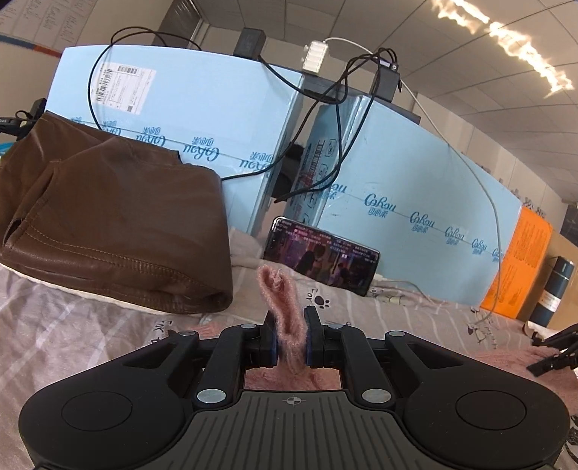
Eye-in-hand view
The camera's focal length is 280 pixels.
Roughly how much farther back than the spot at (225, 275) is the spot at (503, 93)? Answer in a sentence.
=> Along the viewing axis, the spot at (503, 93) lies beyond the spot at (225, 275) by 205.0cm.
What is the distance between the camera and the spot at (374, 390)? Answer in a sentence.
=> Looking through the camera, the spot at (374, 390) is about 5.9cm away.
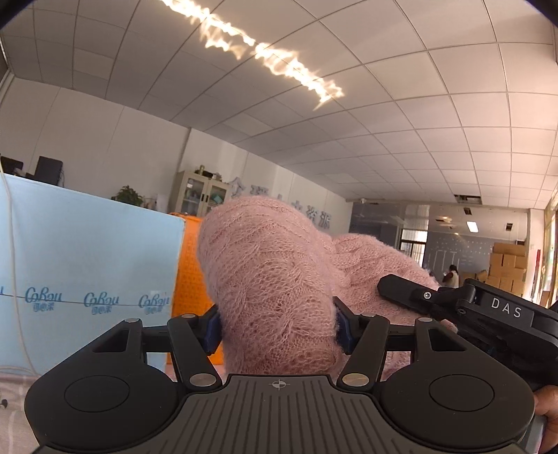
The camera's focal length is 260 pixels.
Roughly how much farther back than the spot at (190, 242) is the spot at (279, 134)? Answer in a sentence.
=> Along the viewing axis, the spot at (279, 134) lies beyond the spot at (190, 242) by 321.0cm.
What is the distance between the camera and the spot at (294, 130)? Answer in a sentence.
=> Looking through the camera, the spot at (294, 130) is about 339.7cm away.
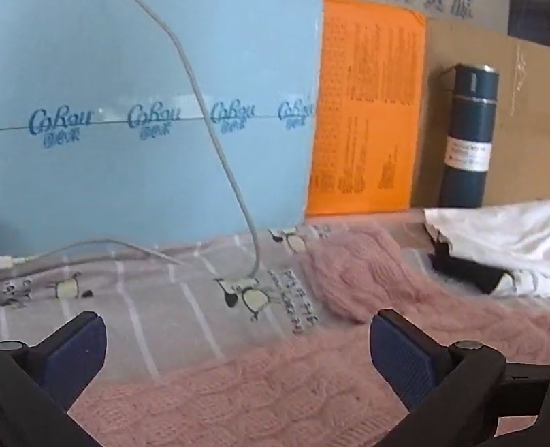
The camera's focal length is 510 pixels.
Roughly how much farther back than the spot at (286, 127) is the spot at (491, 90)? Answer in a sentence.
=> Along the viewing axis, the spot at (491, 90) lies beyond the spot at (286, 127) by 9.4cm.
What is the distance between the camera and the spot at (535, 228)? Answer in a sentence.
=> Looking through the camera, the spot at (535, 228) is about 55.7cm away.
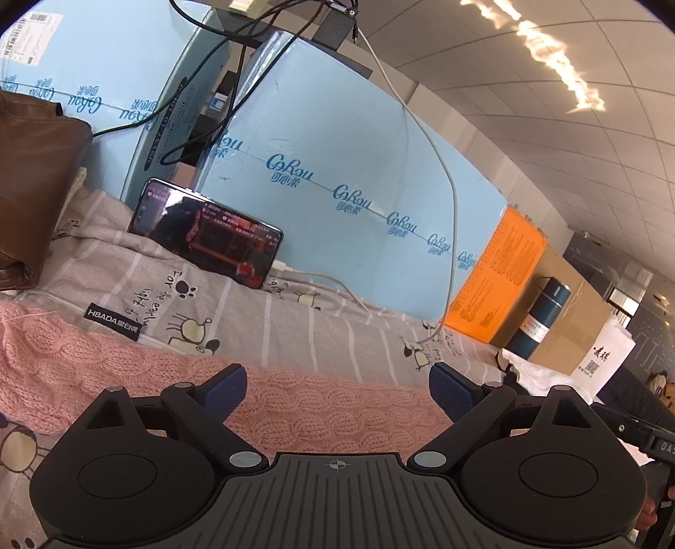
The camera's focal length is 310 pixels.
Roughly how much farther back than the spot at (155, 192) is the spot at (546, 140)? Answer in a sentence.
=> Along the viewing axis, the spot at (546, 140) lies beyond the spot at (155, 192) by 261.5cm.
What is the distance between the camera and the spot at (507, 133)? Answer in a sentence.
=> Looking through the camera, the spot at (507, 133) is about 343.7cm away.
